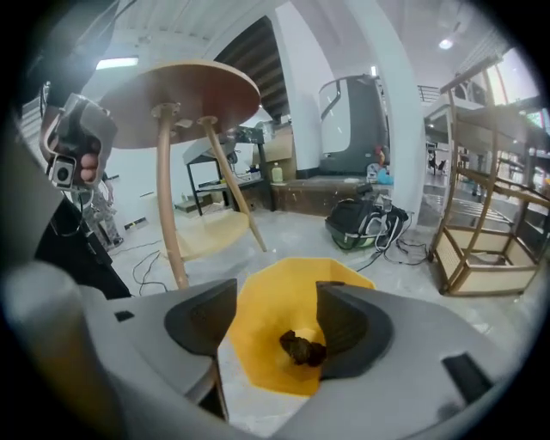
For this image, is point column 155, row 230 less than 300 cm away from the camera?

yep

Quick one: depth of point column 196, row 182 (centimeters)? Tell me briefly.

Estimated at 272.8 cm.

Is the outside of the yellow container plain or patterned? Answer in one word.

Plain

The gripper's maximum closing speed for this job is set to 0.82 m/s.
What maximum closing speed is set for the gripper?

The gripper's maximum closing speed is set to 0.82 m/s.

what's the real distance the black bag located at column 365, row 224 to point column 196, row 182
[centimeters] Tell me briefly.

Approximately 328.2 cm.

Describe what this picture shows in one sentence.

A gripper's two dark-tipped jaws are over a yellow container with a small dark object in it, in a bright indoor workspace with a round table, a bag on the floor and a wooden rack.

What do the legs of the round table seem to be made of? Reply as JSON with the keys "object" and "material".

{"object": "round table legs", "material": "wood"}

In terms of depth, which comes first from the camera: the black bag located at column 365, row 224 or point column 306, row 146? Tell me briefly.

The black bag located at column 365, row 224 is nearer.

